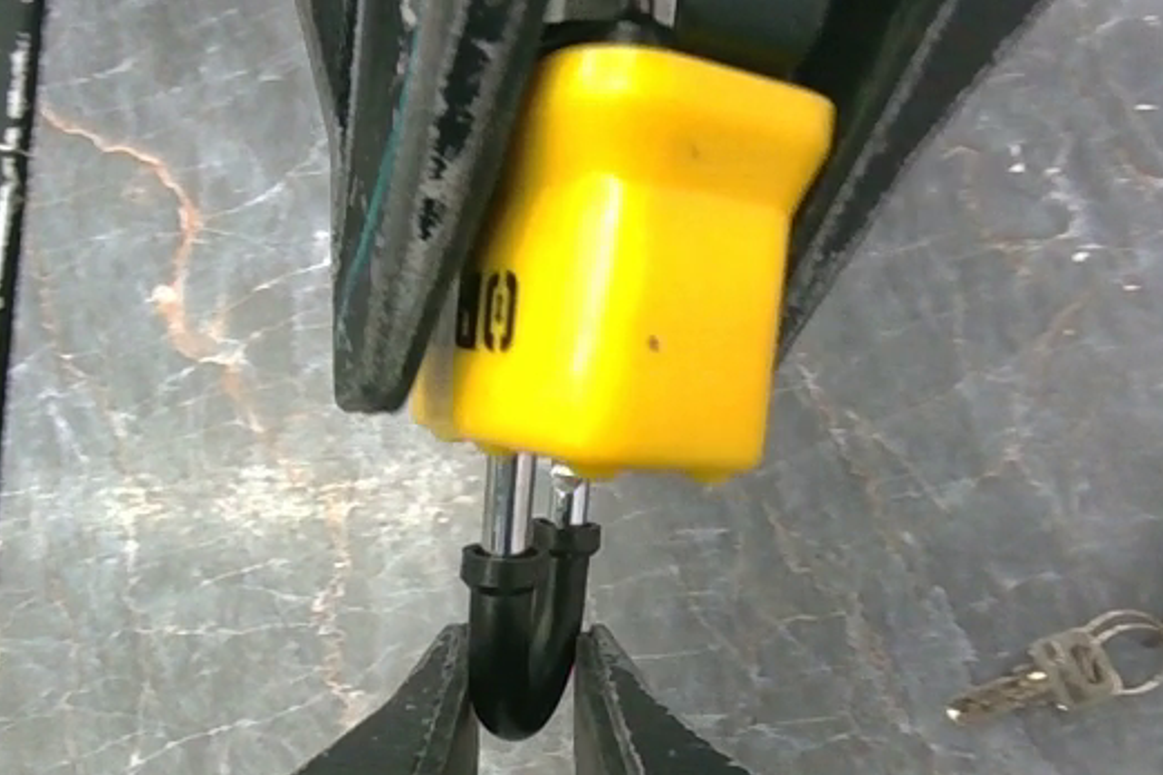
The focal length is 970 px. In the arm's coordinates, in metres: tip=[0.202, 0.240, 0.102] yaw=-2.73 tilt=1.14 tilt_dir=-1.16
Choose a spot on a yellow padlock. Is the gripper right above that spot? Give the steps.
Yellow padlock: pixel (603, 365)
Spot straight below the gripper: (527, 643)
Error right in the image ≈ 0.009 m
Error up in the image ≈ 0.013 m
Image right, in the arm's axes = (cos(yaw), sin(yaw)) = (cos(-2.73), sin(-2.73)) = (-0.916, -0.400)
Image up, in the arm's axes = (-sin(yaw), cos(yaw)) = (0.400, -0.916)
Move = error right × image right + error up × image up = 0.009 × (-0.916, -0.400) + 0.013 × (0.400, -0.916) = (-0.003, -0.016) m
Target = tip + move = (0.202, 0.240) + (-0.003, -0.016) = (0.199, 0.224) m
Distance to move = √((-0.003)² + (-0.016)²) = 0.016 m
Lined up (within 0.02 m)? 0.016 < 0.02, so yes
